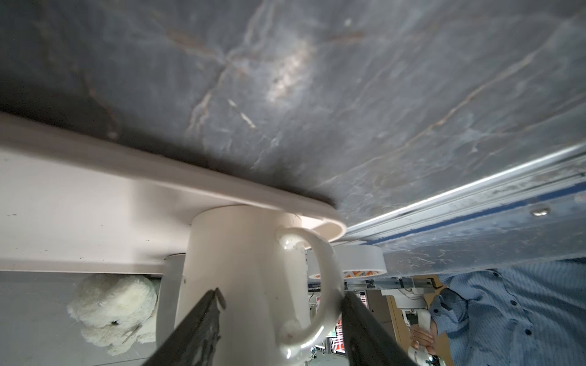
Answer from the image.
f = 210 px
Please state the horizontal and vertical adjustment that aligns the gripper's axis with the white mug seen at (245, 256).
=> left 1.6 centimeters, then up 1.3 centimeters
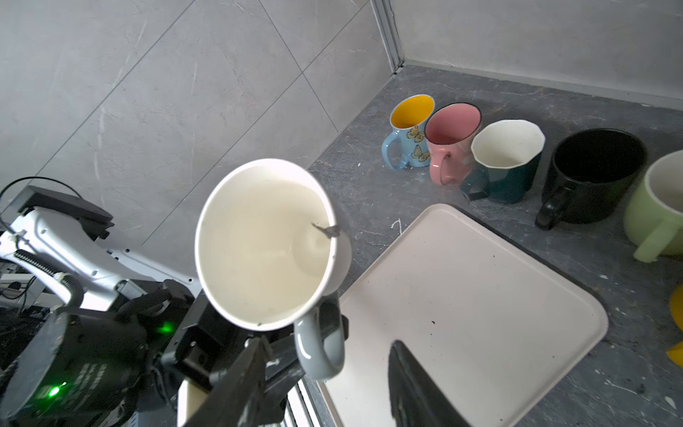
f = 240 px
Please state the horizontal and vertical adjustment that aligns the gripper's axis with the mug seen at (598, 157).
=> right 37.0 centimeters, then up 0.6 centimeters
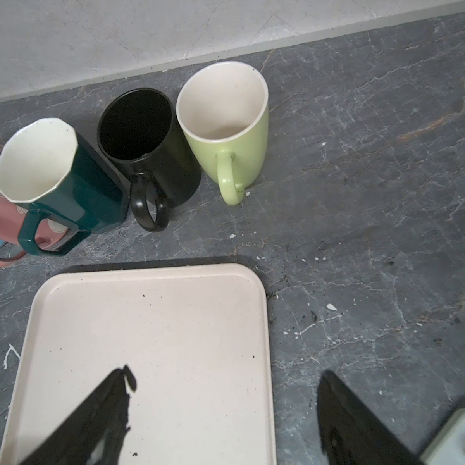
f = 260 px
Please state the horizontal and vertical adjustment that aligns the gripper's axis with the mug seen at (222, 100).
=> right 0.3 centimeters, then up 8.0 centimeters
